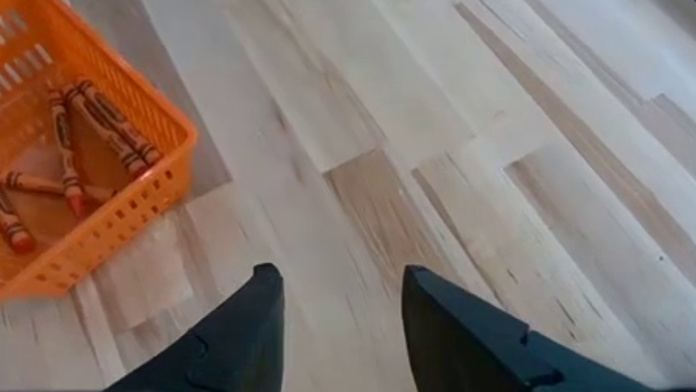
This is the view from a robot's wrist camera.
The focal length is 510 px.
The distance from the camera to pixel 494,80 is 31.2 cm.
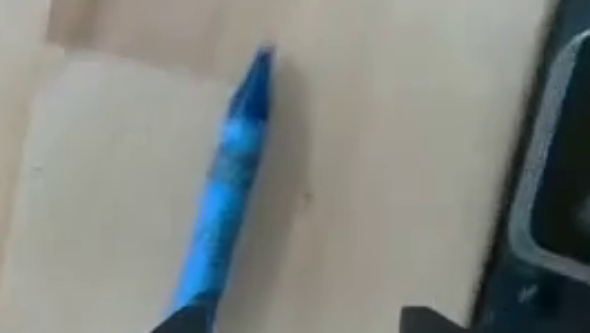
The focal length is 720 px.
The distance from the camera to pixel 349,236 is 14.5 cm.
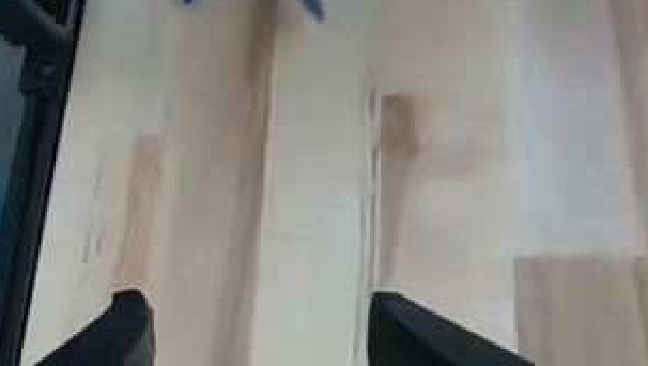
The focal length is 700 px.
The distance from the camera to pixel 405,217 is 25.6 cm.
